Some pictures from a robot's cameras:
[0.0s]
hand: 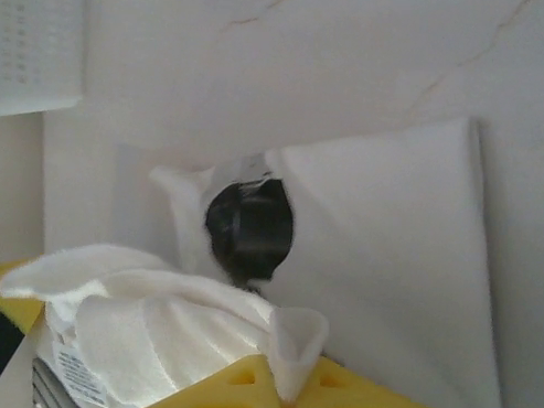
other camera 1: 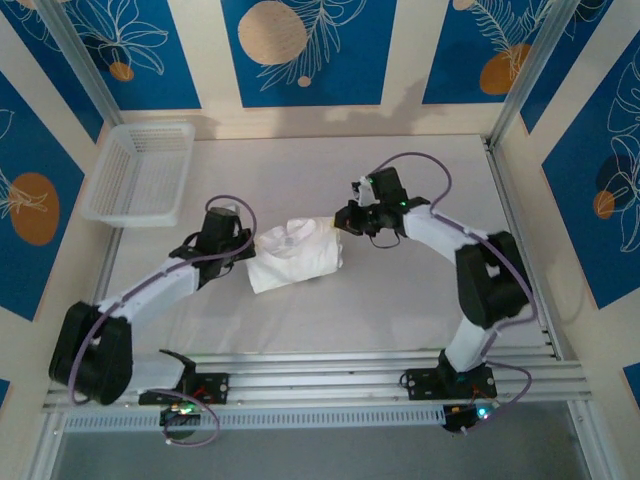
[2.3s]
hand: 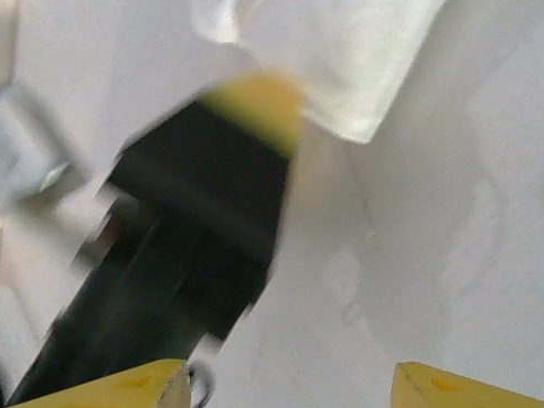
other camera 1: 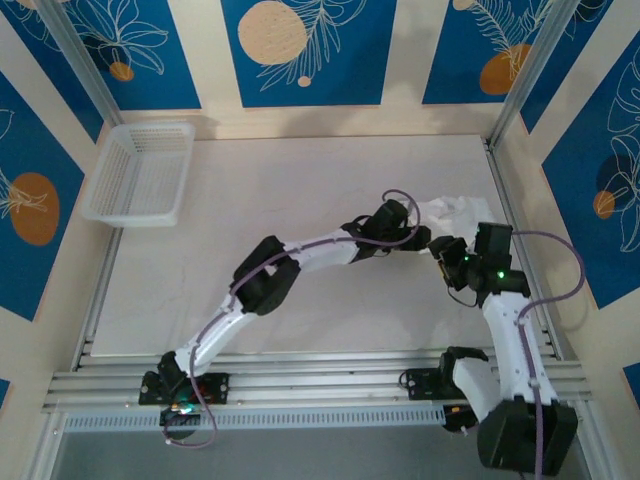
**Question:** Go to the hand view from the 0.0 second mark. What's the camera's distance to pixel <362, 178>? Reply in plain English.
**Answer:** Pixel <362, 178> sits about 8.2 inches away.

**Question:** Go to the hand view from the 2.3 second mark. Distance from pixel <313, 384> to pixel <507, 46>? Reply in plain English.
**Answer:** Looks like 8.5 inches.

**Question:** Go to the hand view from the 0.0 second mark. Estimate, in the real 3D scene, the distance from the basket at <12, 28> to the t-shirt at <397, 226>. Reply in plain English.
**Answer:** Estimated: 15.5 inches.

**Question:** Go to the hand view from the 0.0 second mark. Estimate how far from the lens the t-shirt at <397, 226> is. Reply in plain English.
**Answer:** Roughly 7.6 inches from the viewpoint.

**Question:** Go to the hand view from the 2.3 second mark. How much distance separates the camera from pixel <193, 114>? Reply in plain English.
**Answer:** It's about 5.4 inches away.

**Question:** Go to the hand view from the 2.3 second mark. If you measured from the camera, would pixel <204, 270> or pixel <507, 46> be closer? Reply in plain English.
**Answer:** Pixel <204, 270> is nearer.

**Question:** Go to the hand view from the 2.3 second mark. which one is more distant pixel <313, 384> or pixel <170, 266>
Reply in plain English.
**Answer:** Pixel <313, 384> is further away.

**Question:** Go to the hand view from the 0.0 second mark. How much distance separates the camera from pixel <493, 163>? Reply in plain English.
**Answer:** Roughly 6.4 inches.

